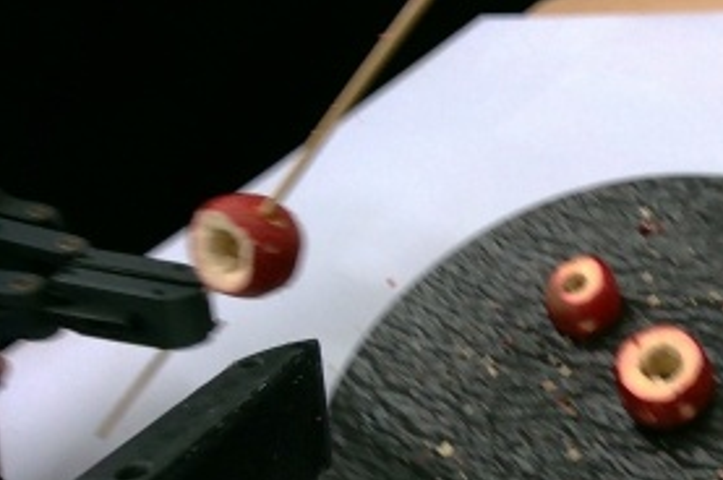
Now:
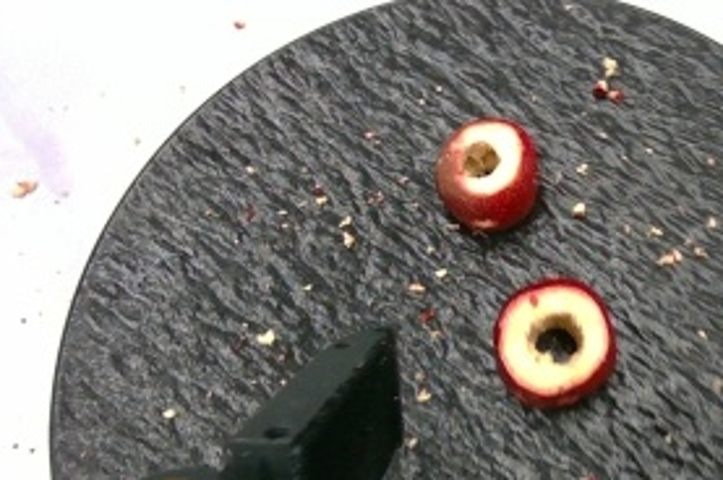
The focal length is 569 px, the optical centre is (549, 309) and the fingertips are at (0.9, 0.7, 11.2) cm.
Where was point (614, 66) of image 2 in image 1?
[648, 212]
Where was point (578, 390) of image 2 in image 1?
[690, 393]
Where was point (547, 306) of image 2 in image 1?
[646, 343]
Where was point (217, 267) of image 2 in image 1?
[406, 409]
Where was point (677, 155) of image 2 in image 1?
[713, 247]
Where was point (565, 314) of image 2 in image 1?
[661, 344]
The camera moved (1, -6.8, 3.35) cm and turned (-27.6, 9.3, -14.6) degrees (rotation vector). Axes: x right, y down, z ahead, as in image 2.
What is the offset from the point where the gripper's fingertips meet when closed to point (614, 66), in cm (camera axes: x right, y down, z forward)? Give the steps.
Same point in image 1: (648, 212)
Lens distortion: small
With the camera's turn undone = (648, 212) rotated by (27.6, -9.3, 14.6) degrees = (631, -90)
Disparity in y = -90 − 66 = -156 px
Pixels from centre = -90 − 309 = -399 px
Depth = (focal length × move down − pixels from centre × move ahead) ÷ disparity = (569 × (-6.8) − (-399) × 3.35) ÷ (-156) = (-3869.2 − (-1336.65)) ÷ (-156) = -2532.55 ÷ (-156) = 16.2 cm
Right of the camera = (x − centre x) × depth ÷ focal length = (614 − 549) × 16.2 ÷ 569 = 1.9 cm
Down from the camera = (y − centre y) × depth ÷ focal length = (66 − 309) × 16.2 ÷ 569 = -6.9 cm
Offset = (right, down, depth) − fingertips = (1.9, -6.9, 16.2) − (0.9, 0.7, 11.2) = (1.0, -7.6, 5.0) cm
Would the fingertips close on that exact spot? no
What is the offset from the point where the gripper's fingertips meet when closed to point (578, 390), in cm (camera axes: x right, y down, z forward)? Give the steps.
Same point in image 1: (690, 393)
Lens distortion: small
With the camera's turn undone = (690, 393) rotated by (27.6, -9.3, 14.6) degrees = (607, 137)
Disparity in y = 137 − 390 = -253 px
Pixels from centre = 137 − 309 = -172 px
Depth = (focal length × move down − pixels from centre × move ahead) ÷ disparity = (569 × (-6.8) − (-172) × 3.35) ÷ (-253) = (-3869.2 − (-576.2)) ÷ (-253) = -3293 ÷ (-253) = 13.0 cm
Right of the camera = (x − centre x) × depth ÷ focal length = (578 − 549) × 13.0 ÷ 569 = 0.7 cm
Down from the camera = (y − centre y) × depth ÷ focal length = (390 − 309) × 13.0 ÷ 569 = 1.9 cm
Offset = (right, down, depth) − fingertips = (0.7, 1.9, 13.0) − (0.9, 0.7, 11.2) = (-0.2, 1.2, 1.8) cm
Would the fingertips close on that exact spot? maybe
